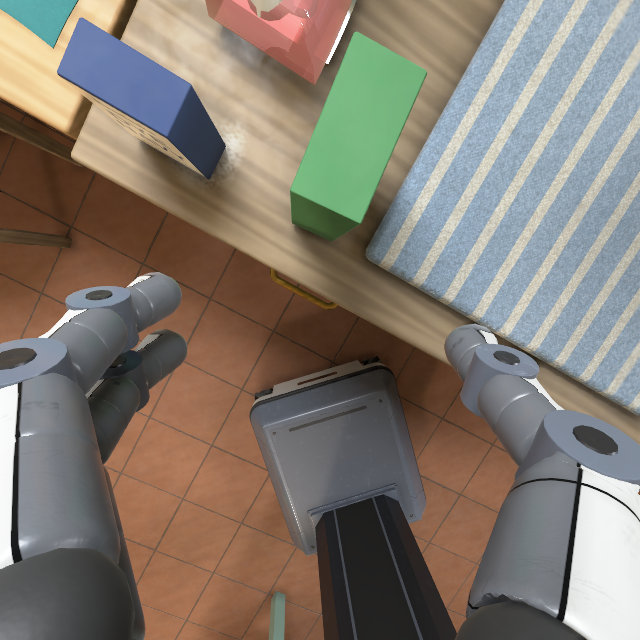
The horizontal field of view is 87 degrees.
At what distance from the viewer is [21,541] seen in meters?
0.04

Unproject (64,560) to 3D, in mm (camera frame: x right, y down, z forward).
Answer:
(-28, 26, 37)

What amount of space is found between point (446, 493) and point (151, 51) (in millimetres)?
1593

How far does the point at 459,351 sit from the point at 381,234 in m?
0.26

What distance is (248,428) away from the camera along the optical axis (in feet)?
4.15

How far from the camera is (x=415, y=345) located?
0.40m

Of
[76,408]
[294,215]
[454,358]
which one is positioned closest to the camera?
[76,408]

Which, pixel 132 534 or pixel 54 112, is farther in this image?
pixel 132 534

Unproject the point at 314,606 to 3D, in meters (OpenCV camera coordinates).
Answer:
(-0.023, 1.218, 1.418)

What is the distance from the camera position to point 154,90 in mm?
228

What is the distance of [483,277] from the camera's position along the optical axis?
369mm

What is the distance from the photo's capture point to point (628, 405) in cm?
41.2

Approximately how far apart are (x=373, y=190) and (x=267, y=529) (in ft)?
4.86

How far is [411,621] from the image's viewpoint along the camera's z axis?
67.9 centimetres

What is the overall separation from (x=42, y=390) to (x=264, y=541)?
157.3 centimetres

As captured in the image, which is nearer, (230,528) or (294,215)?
(294,215)

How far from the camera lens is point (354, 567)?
828mm

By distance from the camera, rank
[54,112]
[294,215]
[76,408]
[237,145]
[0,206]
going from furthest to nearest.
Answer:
[0,206], [54,112], [237,145], [294,215], [76,408]

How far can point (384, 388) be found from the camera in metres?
1.01

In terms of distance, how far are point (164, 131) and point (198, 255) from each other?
3.187ft

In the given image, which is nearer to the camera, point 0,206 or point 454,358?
point 454,358

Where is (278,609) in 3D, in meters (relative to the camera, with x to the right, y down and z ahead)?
(-0.164, 1.146, 1.320)

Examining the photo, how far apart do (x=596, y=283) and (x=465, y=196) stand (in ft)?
0.61
